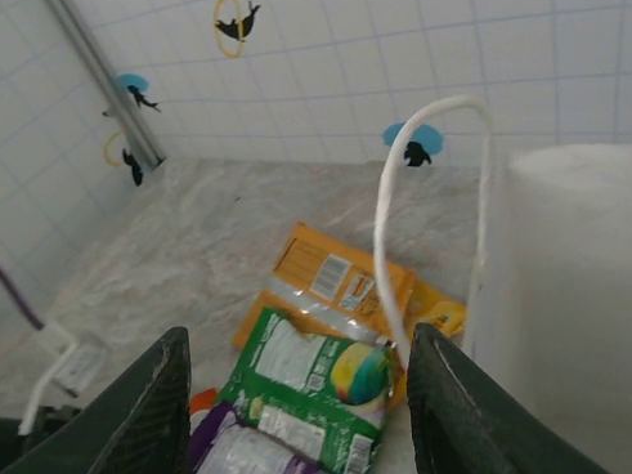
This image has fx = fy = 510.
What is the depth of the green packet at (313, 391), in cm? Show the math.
Actual size ≈ 10.0 cm
Opposite edges: (287, 444), (340, 337)
Size in pixels = √((340 − 287)² + (444 − 337)²) = 119 px
Depth = focal length × actual size ÷ size in pixels = 510 × 10.0 ÷ 119 = 42.9 cm
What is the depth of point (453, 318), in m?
0.466
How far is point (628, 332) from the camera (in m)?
0.301
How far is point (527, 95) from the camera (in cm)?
59.8
